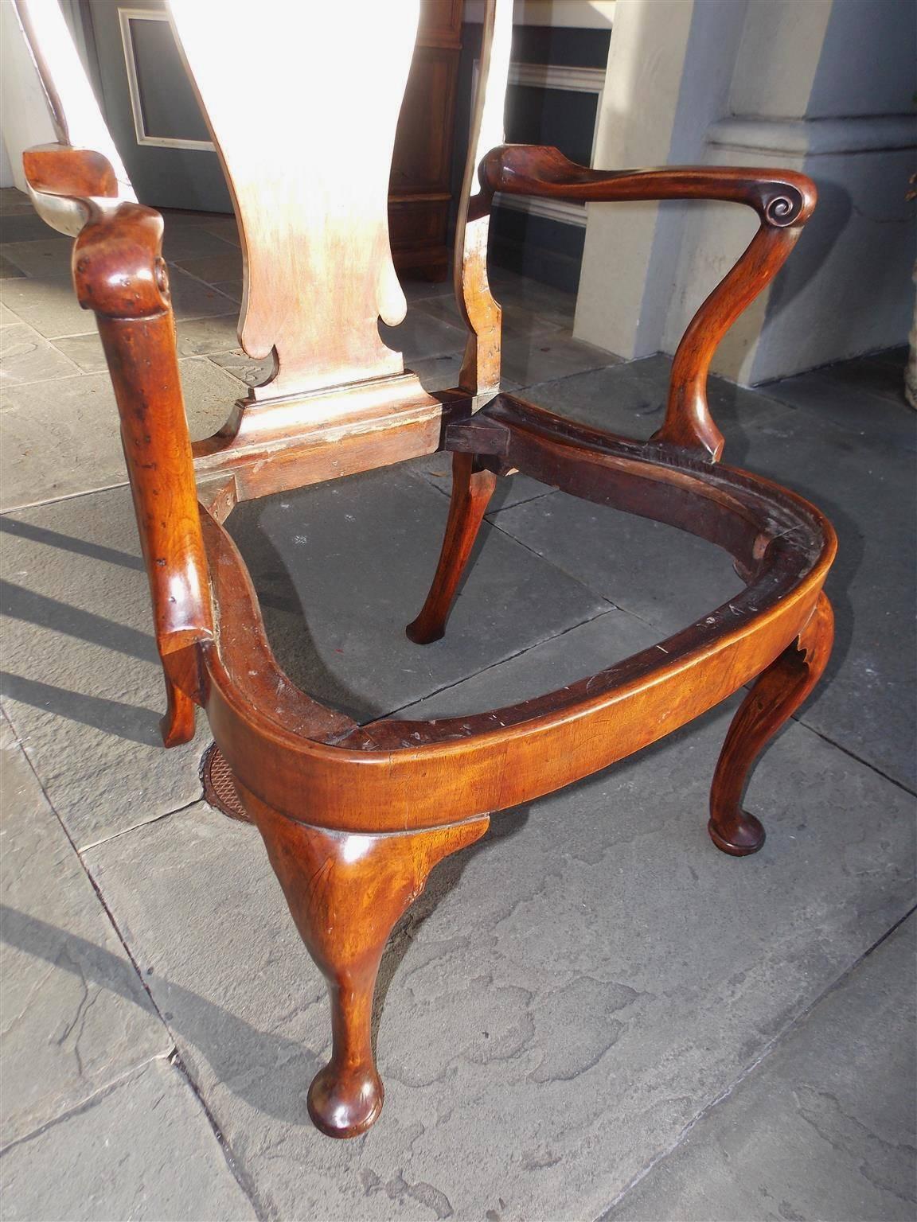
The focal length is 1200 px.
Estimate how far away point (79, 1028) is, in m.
1.544
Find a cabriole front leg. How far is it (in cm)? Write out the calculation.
Position in the image: (351, 935)
Edge pixels: (344, 1135), (353, 834)
Span in pixels = sqrt((353 - 344)^2 + (1135 - 834)^2) = 301 px
Physical span: about 31.0 cm
Depth = focal length * physical span / span in pixels = 1200 * 31.0 / 301 = 123.6 cm
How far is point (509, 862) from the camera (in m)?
1.818
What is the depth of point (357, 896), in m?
1.212
